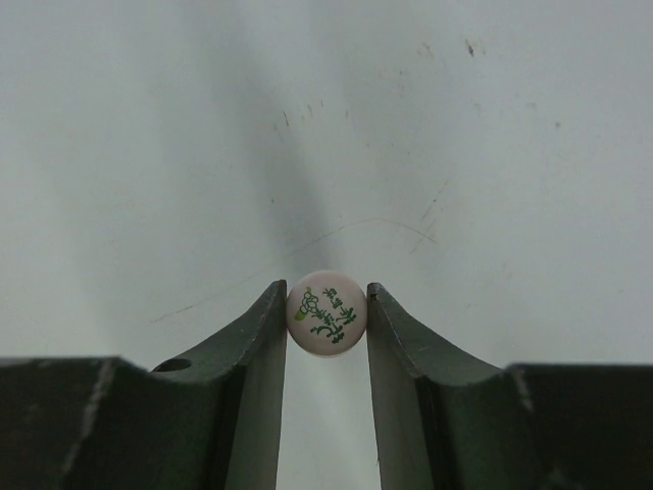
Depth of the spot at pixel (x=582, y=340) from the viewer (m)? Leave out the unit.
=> 0.212
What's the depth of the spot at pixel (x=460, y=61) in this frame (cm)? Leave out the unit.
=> 21.2
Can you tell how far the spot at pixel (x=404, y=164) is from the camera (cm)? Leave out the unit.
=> 21.6
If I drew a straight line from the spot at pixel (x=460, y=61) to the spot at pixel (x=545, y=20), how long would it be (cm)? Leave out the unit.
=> 4.9
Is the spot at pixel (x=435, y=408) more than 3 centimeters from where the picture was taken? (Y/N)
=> Y
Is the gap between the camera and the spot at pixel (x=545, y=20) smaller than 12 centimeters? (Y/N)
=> N
